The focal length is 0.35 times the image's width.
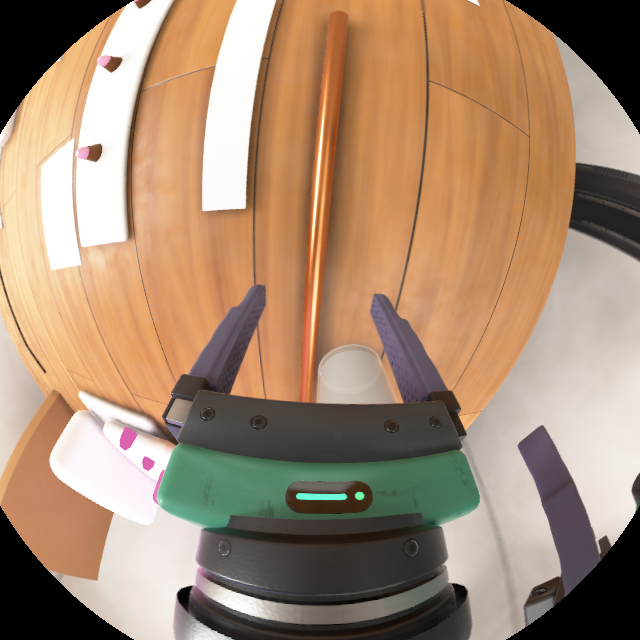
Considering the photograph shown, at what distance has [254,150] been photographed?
140mm

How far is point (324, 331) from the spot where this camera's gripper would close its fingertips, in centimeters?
6.9

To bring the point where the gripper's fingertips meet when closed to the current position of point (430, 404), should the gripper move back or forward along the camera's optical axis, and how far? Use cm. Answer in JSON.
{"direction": "back", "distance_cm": 10.4}

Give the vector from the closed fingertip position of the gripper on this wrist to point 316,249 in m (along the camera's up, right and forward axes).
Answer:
(0.040, -0.002, 0.003)

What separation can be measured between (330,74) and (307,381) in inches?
11.71

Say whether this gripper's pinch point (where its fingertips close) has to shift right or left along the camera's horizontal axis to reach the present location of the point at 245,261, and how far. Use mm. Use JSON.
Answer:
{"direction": "left", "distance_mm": 67}

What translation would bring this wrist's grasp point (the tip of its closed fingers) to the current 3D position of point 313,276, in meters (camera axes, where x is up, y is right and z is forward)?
(0.020, -0.005, 0.015)

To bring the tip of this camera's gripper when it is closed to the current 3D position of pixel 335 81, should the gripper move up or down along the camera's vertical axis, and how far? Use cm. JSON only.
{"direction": "up", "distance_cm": 16.4}

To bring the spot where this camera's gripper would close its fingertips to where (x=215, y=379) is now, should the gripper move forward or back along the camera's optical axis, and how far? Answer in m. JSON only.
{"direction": "back", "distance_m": 0.089}

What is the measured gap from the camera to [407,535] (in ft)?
0.077

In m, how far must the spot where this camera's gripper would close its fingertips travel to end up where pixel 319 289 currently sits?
0.026

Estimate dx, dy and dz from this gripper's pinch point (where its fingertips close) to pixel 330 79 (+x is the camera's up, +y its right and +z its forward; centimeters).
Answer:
(16.5, 0.8, -7.1)

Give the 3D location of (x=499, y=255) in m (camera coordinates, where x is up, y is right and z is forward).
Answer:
(0.072, 0.199, 0.184)

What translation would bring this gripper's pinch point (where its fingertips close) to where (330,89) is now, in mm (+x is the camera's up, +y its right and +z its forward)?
(156, 8, -65)

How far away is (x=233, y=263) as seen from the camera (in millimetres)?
190

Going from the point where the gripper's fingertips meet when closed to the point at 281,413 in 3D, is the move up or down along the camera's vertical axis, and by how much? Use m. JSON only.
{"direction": "down", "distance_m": 0.042}

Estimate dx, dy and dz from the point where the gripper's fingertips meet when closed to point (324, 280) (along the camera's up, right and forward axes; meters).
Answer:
(0.020, 0.005, 0.034)

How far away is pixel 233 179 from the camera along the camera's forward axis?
0.473ft
